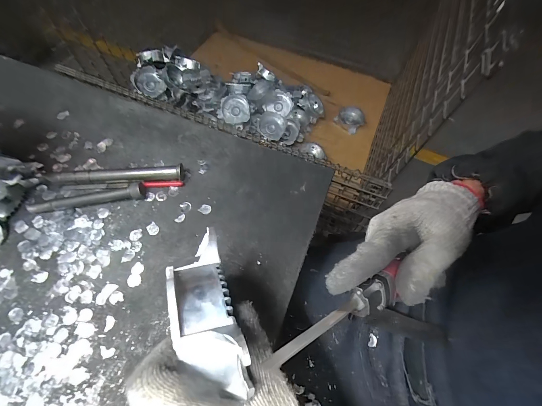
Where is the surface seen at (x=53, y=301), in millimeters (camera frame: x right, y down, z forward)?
(-260, 118, 307)

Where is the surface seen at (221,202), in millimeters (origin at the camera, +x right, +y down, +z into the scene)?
(-73, 0, 374)

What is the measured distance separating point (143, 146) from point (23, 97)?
0.250m

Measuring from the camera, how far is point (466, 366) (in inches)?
8.83

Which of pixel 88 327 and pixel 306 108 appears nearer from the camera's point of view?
pixel 88 327

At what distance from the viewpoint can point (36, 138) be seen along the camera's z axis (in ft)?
1.378

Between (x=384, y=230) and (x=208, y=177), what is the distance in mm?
263

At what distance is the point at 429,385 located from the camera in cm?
26.5

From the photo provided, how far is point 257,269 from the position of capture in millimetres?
333

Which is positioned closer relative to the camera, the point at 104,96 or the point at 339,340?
the point at 339,340

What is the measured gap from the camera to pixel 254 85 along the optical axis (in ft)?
4.089

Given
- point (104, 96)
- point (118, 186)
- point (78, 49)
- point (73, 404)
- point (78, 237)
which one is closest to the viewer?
point (73, 404)

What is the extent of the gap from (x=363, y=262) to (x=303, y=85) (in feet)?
4.321

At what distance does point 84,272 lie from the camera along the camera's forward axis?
1.063ft

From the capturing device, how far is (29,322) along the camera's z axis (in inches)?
11.66

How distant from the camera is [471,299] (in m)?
0.248

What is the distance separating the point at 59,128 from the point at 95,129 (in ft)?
0.188

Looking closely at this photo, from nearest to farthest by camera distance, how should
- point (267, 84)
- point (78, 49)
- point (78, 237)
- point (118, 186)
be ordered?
point (78, 237), point (118, 186), point (78, 49), point (267, 84)

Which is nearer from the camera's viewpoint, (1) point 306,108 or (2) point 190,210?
(2) point 190,210

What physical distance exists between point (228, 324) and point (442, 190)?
0.250 meters

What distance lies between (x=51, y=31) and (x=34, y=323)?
42.65 inches

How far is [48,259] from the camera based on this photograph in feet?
1.082

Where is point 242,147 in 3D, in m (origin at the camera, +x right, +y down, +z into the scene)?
(-0.047, -0.091, 0.418)
